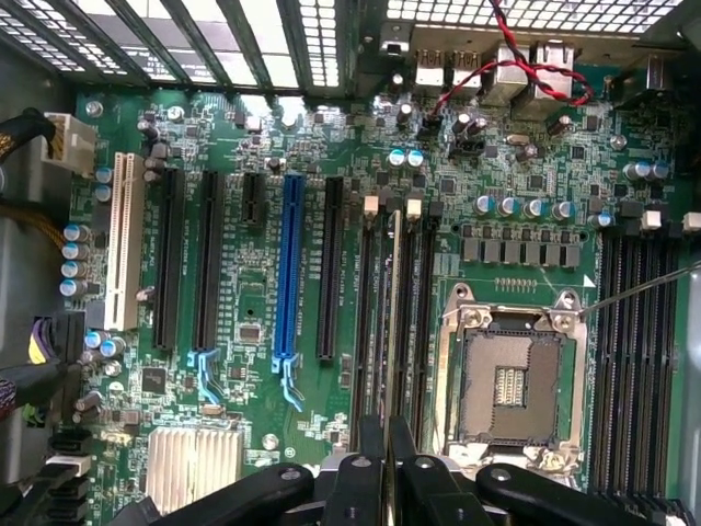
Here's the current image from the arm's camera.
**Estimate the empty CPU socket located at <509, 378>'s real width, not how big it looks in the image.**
around 4.7 cm

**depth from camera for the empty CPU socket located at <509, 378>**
around 22.0 cm

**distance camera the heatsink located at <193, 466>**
around 21.4 cm

